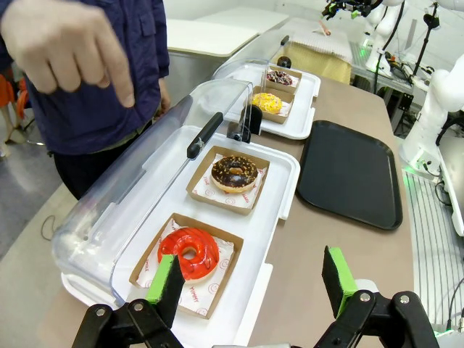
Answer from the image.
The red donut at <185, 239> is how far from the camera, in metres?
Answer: Approx. 0.40 metres
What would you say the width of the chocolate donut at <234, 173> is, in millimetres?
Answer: Approx. 91 millimetres
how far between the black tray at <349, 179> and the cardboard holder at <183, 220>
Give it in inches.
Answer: Approx. 16 inches
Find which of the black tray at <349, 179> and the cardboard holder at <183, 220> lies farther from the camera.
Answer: The black tray
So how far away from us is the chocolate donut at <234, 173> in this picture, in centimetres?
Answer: Approx. 53 centimetres
